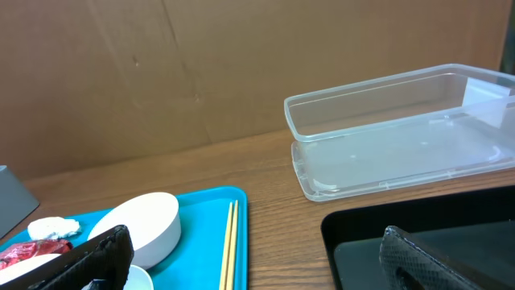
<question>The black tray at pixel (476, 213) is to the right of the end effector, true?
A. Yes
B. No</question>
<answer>A</answer>
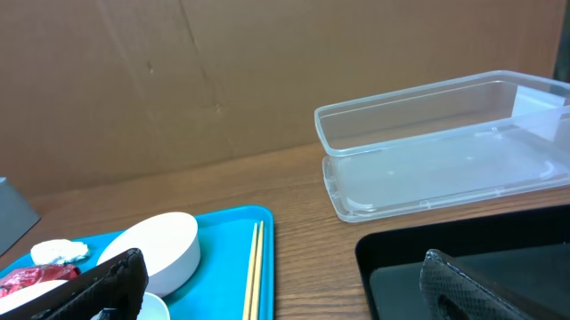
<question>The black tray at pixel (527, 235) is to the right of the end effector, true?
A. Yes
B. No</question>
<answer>A</answer>
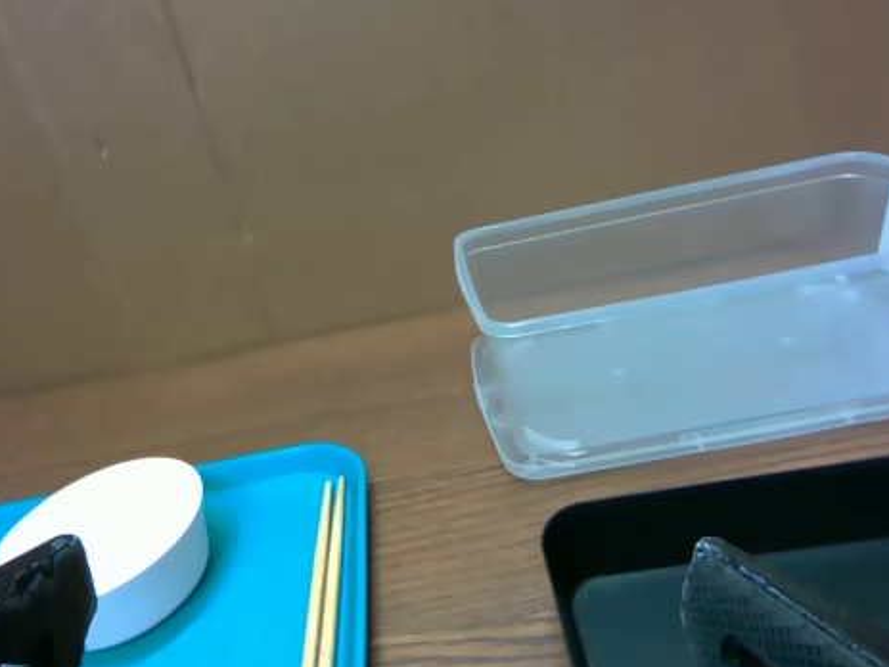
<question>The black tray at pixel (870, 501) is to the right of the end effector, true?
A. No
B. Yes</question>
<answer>B</answer>
